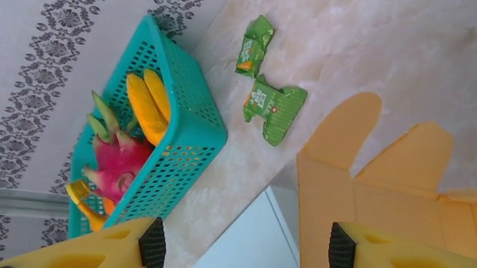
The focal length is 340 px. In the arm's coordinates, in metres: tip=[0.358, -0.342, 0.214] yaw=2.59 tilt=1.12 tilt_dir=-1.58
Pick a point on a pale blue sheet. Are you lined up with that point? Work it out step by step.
Pale blue sheet: at (245, 259)
Where the gripper would land if lowered straight down: (467, 248)
Offset right in the picture ≈ -0.175 m
Offset up in the picture ≈ -0.006 m
Picture right, in the arm's axes = (cos(yaw), sin(yaw)) = (cos(2.59), sin(2.59)) = (-0.852, 0.524)
Picture up, in the arm's axes = (-sin(yaw), cos(yaw)) = (-0.524, -0.852)
Move = offset right * picture right + offset up * picture up = -0.175 * (-0.852, 0.524) + (-0.006) * (-0.524, -0.852) = (0.152, -0.087) m
Target = tip + move = (0.358, -0.342) + (0.152, -0.087) = (0.510, -0.429) m
Distance to move = sqrt(0.152^2 + (-0.087)^2) = 0.175 m
Lined up (within 0.02 m)? 0.175 >= 0.02, so no
